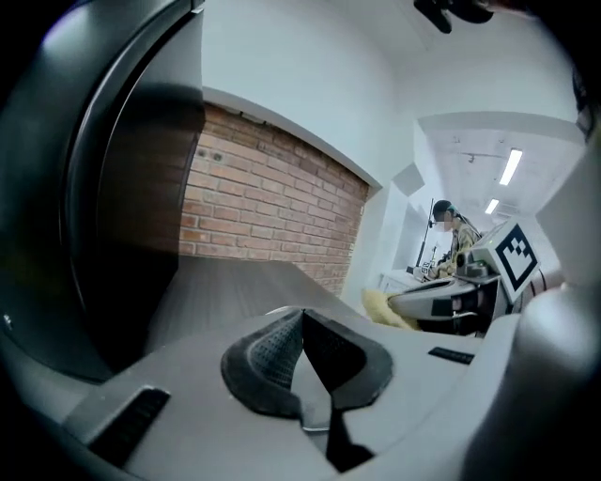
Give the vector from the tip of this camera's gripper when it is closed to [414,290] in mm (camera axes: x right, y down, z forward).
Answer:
(147, 18, 47)

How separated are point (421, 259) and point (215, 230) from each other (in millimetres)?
2137

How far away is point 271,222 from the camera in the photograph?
2.363 ft

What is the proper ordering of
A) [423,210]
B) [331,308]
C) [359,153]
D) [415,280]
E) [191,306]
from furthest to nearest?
[423,210], [415,280], [359,153], [331,308], [191,306]

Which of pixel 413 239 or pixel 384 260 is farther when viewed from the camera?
pixel 413 239

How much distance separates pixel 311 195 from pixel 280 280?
515mm

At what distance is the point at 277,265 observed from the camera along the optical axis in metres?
0.723

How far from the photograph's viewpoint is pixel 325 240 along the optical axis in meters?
0.949

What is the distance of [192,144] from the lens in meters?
0.270

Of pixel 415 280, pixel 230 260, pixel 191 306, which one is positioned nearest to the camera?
pixel 191 306

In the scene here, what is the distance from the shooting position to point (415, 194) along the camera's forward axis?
137.5cm

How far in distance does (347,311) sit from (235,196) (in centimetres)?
65.2

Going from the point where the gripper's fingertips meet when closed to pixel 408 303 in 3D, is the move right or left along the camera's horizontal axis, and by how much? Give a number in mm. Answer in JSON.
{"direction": "right", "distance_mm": 108}

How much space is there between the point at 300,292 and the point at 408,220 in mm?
1559

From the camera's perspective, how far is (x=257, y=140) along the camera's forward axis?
1.911 feet

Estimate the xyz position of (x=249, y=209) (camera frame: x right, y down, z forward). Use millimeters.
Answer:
(-247, -143, 644)

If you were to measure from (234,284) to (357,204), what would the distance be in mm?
1002

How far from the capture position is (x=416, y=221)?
1.534 m

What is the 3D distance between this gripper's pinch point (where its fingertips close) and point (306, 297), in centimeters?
39.2

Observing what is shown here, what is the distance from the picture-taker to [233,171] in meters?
0.565

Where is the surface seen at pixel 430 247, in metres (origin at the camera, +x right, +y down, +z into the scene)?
(2.146, 0.142, 1.868)

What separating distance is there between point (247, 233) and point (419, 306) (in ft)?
2.229

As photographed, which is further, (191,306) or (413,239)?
(413,239)

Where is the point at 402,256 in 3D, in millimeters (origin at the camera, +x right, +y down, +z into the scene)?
(1185, 211, 1449)

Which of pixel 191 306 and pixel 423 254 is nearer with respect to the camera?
pixel 191 306

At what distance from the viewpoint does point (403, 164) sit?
2.767 ft

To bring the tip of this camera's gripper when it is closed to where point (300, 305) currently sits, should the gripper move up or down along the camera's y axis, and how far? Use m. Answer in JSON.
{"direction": "down", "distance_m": 0.153}
